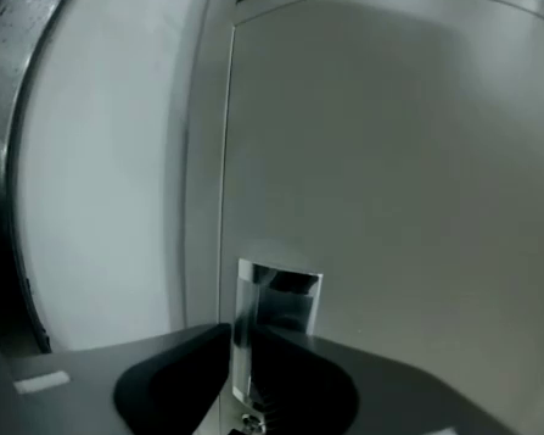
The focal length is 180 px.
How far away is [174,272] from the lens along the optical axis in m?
0.12

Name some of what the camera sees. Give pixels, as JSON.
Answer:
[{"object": "door", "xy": [428, 167]}]

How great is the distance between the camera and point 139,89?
0.286 feet

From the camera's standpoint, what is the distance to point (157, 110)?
100 millimetres

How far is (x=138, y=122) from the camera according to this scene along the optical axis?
9.0cm

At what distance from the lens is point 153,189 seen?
0.10 meters

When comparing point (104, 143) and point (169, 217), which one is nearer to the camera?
point (104, 143)

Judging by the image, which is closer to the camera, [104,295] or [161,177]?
[104,295]

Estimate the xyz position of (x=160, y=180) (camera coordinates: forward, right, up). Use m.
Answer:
(0.107, -0.073, 0.025)

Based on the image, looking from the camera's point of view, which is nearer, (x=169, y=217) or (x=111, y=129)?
(x=111, y=129)

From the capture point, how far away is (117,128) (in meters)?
0.08

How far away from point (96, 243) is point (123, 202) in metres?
0.03

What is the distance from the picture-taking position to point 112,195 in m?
0.08

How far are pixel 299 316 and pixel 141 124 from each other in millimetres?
144

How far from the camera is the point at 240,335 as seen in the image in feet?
0.31

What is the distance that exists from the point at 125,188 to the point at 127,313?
0.265ft

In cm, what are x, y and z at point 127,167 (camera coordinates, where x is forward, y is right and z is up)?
(8.8, -8.4, 3.2)

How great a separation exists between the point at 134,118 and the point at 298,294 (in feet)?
0.45
